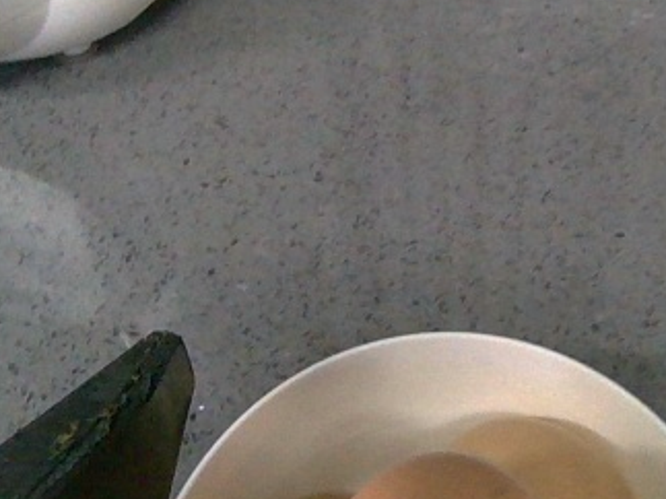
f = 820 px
tool tip to the bowl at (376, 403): 10cm
